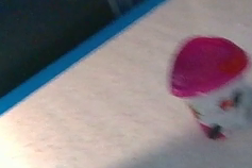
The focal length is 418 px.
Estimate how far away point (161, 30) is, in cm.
80.7
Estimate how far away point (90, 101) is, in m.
0.69
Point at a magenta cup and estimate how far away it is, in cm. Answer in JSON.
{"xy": [211, 84], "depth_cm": 46.4}
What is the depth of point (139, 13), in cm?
93.4
